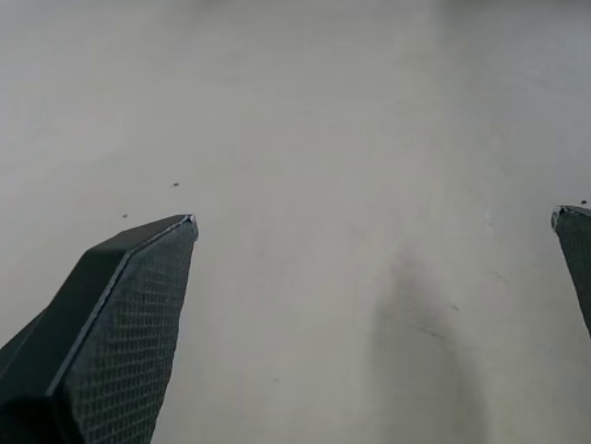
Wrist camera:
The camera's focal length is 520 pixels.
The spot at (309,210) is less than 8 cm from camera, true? No.
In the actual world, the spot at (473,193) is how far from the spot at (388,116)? About 5.6 cm.
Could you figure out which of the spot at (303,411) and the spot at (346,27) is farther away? The spot at (346,27).
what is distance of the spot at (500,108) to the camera About 20.5 cm.
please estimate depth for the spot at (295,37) About 27.1 cm.
